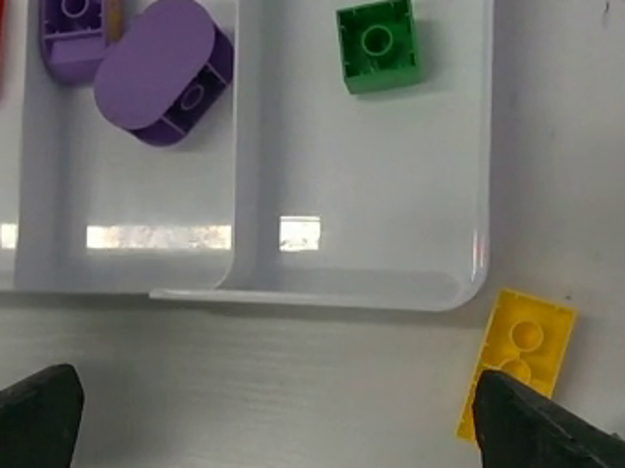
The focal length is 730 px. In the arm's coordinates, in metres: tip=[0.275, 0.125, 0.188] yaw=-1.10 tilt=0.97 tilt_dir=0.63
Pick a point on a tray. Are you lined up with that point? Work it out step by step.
Tray: at (322, 298)
Going straight down, the gripper lands at: (388, 368)
Offset right in the picture ≈ -0.023 m
Offset up in the picture ≈ 0.030 m
Picture right, in the arm's axes = (cos(yaw), sin(yaw)) = (cos(-1.10), sin(-1.10)) = (0.454, -0.891)
Picture up, in the arm's axes = (-sin(yaw), cos(yaw)) = (0.891, 0.454)
Move = offset right × picture right + offset up × picture up = -0.023 × (0.454, -0.891) + 0.030 × (0.891, 0.454) = (0.016, 0.034) m
Target = tip + move = (0.275, 0.125) + (0.016, 0.034) = (0.291, 0.159) m
Distance to move = √(0.016² + 0.034²) = 0.038 m
Lined up (within 0.02 m)? 0.038 ≥ 0.02, so no
